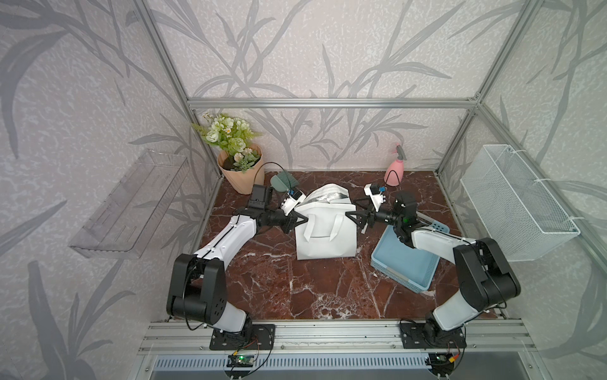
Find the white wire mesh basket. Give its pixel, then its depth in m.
(515, 208), 0.649 m
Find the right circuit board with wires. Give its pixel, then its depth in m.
(444, 362), 0.726 m
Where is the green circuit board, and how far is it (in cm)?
(233, 360), 71.4 cm
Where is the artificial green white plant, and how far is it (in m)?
(240, 156), 1.012 m
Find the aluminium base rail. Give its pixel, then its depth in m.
(304, 347), 0.741 m
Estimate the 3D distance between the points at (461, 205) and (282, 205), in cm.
86.5
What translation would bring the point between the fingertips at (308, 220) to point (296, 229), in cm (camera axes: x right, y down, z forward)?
-4.2, 3.3, -0.6
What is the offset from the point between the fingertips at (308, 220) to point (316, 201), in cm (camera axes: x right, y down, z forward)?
3.2, -6.7, 0.1
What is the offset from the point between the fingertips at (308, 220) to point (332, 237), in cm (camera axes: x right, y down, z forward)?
8.7, 5.9, -0.8
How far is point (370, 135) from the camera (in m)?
1.12
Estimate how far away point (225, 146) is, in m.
0.93
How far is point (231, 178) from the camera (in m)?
1.03
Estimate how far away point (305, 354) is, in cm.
73.4
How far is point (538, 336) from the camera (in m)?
0.73
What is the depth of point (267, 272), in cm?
89.1
